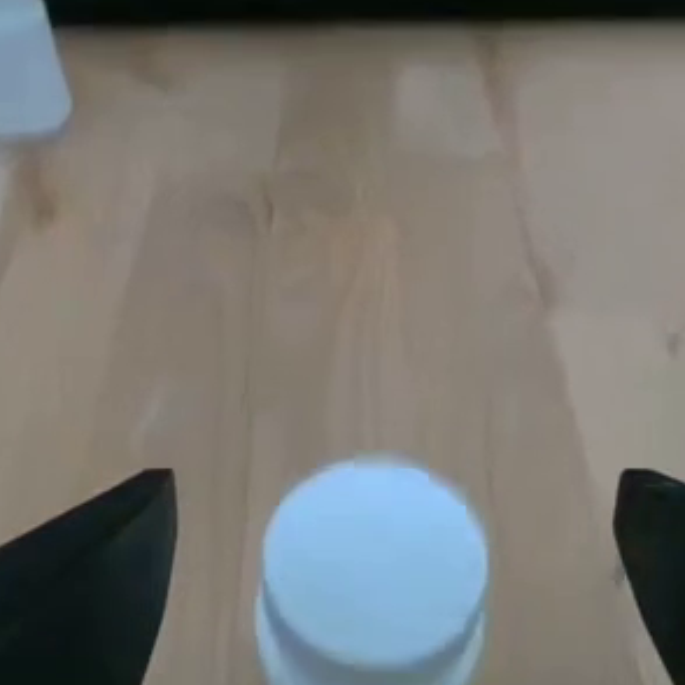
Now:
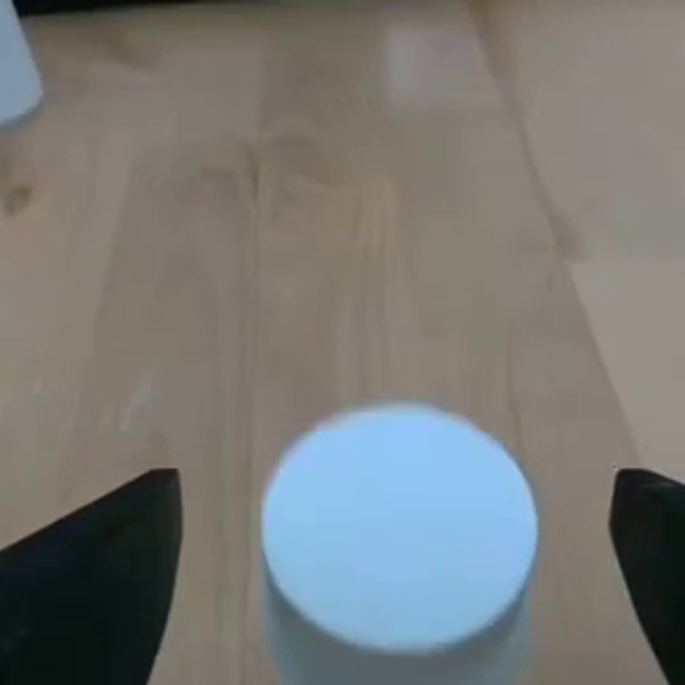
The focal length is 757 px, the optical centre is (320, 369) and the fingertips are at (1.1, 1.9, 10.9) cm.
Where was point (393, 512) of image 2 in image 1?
[371, 549]
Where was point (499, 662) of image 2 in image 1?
[453, 680]
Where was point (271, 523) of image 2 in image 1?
[272, 548]
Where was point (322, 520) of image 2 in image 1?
[316, 550]
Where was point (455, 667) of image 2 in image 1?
[417, 683]
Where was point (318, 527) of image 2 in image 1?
[312, 556]
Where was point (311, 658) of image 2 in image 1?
[299, 664]
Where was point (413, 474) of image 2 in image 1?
[389, 518]
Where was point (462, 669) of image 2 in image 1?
out of view
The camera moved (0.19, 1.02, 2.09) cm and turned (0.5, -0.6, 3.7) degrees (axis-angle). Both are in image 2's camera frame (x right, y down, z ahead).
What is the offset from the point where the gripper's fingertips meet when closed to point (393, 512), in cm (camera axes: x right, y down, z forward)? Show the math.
Match in image 1: (371, 549)
Lens distortion: small
Corrected for the turn = (371, 549) rotated by (-0.5, 0.6, -3.7) degrees = (391, 552)
Disparity in y = 552 - 512 = 40 px
Pixels from centre = 552 - 369 = 183 px
Depth = (focal length * move down - pixels from centre * move ahead) / disparity = (757 * 1.02 - 183 * 2.09) / 40 = (772.14 - 382.47) / 40 = 389.67 / 40 = 9.7 cm
Right of the camera = (x - centre x) * depth / focal length = (393 - 320) * 9.7 / 757 = 0.9 cm
Down from the camera = (y - centre y) * depth / focal length = (512 - 369) * 9.7 / 757 = 1.8 cm
From the fingertips = (right, down, depth) - fingertips = (0.9, 1.8, 9.7) - (1.1, 1.9, 10.9) = (-0.2, -0.1, -1.2) cm
Between the fingers? yes
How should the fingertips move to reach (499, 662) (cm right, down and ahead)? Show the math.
Match in image 1: (453, 680)
Lens distortion: small, but the shift is too small to rely on once the turn is undone
Depth by eye: about 9.9 cm
Right of the camera = (x - centre x) * depth / focal length = (499 - 320) * 9.9 / 757 = 2.3 cm
Down from the camera = (y - centre y) * depth / focal length = (662 - 369) * 9.9 / 757 = 3.8 cm
From the fingertips = (right, down, depth) - fingertips = (2.3, 3.8, 9.9) - (1.1, 1.9, 10.9) = (1.2, 1.9, -1.0) cm
Between the fingers? maybe
